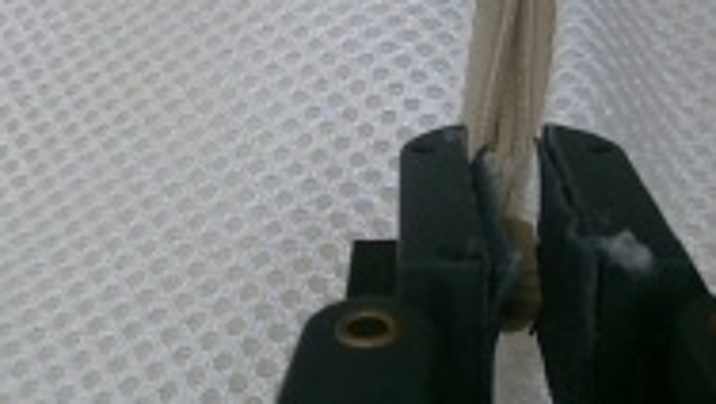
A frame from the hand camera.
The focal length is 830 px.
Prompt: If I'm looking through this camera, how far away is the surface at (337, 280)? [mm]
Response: I'd say 133 millimetres.

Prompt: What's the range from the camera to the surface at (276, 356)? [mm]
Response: Depth: 131 millimetres.

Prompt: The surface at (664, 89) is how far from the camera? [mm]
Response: 135 millimetres, roughly.

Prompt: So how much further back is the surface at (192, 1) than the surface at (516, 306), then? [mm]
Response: By about 67 millimetres.

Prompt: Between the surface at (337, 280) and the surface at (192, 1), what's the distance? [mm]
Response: 63 millimetres or so.

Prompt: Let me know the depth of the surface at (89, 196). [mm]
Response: 148 millimetres or so.

